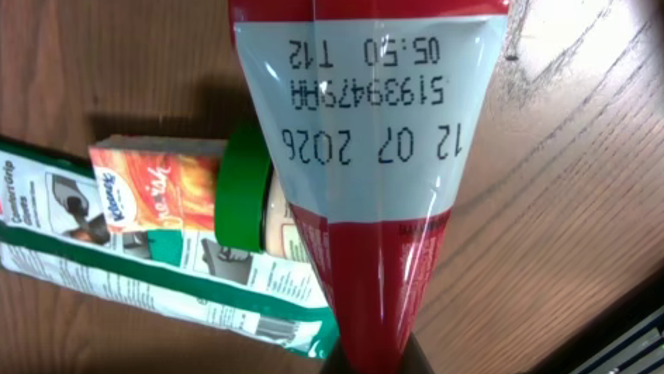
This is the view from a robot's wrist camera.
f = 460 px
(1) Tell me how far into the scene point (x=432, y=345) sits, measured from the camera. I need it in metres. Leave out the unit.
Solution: 0.376
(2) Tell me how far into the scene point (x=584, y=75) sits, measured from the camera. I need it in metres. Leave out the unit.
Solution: 0.213
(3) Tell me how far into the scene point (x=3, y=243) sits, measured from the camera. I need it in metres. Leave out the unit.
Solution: 0.343
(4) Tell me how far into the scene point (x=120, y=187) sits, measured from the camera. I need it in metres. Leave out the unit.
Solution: 0.257
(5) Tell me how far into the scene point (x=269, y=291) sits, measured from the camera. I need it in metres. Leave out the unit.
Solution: 0.327
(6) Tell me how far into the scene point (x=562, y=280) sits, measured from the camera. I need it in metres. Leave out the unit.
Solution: 0.305
